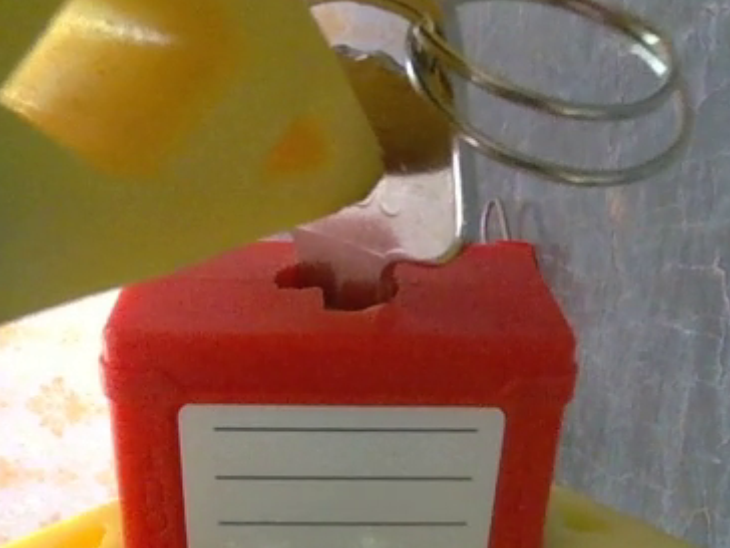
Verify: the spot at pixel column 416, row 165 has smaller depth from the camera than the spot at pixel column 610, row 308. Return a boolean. true
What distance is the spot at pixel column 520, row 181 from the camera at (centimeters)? ~42.4 centimetres
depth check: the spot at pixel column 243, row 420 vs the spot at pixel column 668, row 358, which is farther the spot at pixel column 668, row 358
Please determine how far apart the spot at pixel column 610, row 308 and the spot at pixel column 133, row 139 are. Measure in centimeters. ~30.7 centimetres
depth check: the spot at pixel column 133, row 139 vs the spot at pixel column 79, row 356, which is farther the spot at pixel column 79, row 356
